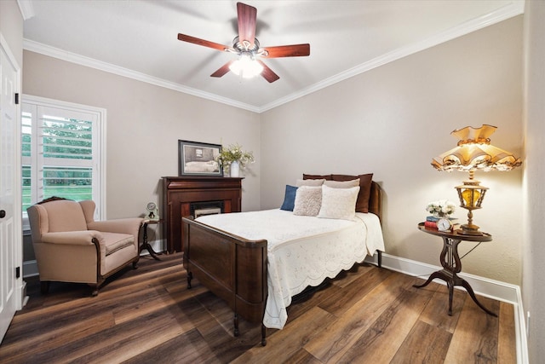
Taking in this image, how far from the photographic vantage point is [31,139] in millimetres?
2631

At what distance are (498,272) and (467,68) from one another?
83.6 inches

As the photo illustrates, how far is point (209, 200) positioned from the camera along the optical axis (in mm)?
3916

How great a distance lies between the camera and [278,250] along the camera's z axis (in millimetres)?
1660

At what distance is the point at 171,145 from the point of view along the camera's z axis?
3.78 m

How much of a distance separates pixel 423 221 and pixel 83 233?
376cm

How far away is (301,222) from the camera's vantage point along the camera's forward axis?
2.48 m

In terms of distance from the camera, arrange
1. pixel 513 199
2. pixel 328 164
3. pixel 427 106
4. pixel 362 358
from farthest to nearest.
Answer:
pixel 328 164 > pixel 427 106 > pixel 513 199 > pixel 362 358

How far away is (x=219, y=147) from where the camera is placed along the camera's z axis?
435 cm

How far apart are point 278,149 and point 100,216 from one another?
320 centimetres

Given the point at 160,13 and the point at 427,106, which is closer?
the point at 160,13

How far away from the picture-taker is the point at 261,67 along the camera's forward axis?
2344mm

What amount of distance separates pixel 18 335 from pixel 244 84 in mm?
3852

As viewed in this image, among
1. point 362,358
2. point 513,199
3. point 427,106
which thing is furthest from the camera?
point 427,106

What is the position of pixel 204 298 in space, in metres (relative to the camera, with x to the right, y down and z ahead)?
(-0.67, 1.16, 2.15)

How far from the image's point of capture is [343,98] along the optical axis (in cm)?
342

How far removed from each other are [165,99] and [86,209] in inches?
81.2

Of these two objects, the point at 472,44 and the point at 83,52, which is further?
the point at 83,52

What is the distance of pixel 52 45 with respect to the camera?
270 centimetres

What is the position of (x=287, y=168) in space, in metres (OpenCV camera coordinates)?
(0.30, -0.27, 4.36)

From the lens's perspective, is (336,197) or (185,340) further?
(336,197)

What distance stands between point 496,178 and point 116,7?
4.12 m

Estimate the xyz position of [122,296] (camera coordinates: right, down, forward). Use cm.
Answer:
(-152, 115, 218)
